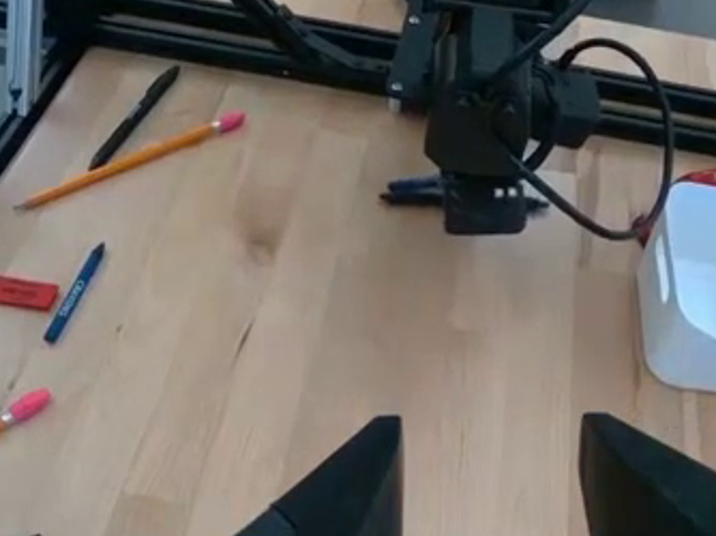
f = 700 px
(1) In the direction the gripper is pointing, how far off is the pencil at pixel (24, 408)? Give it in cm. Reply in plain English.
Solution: Along the tool axis, the pencil at pixel (24, 408) sits beyond the tool tip by 30.6 centimetres.
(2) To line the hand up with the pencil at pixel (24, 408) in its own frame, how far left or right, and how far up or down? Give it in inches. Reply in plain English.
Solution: To line the gripper up with the pencil at pixel (24, 408) in its own frame, it should move 11.0 inches to the left and 5.9 inches down.
